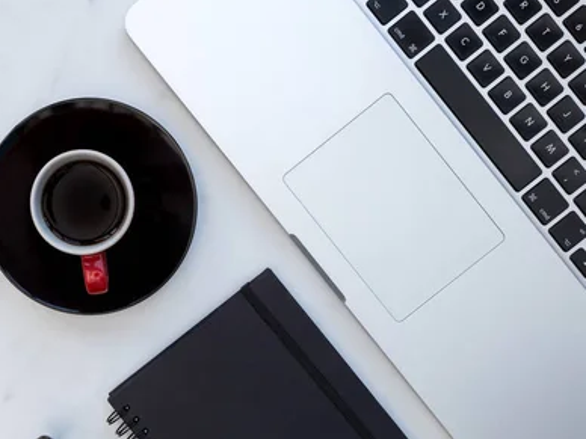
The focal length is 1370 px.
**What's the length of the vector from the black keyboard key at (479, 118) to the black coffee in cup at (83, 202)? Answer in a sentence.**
That's roughly 22.2 centimetres.

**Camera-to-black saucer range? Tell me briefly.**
Around 77.6 centimetres.

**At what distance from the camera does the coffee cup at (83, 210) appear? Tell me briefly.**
Maybe 76.9 centimetres.

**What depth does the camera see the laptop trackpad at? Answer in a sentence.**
I'd estimate 76.0 centimetres.

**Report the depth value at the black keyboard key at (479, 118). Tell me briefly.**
About 74.6 centimetres from the camera.

